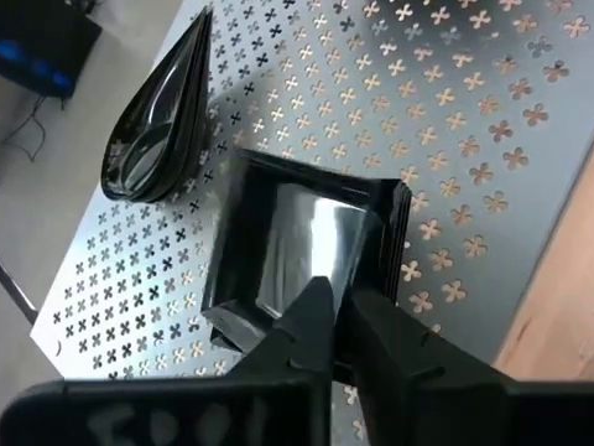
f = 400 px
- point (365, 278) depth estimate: 0.102 m.
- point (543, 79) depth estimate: 0.147 m.
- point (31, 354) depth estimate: 1.805 m.
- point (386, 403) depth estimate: 0.069 m.
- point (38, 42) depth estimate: 2.042 m.
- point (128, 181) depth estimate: 0.207 m.
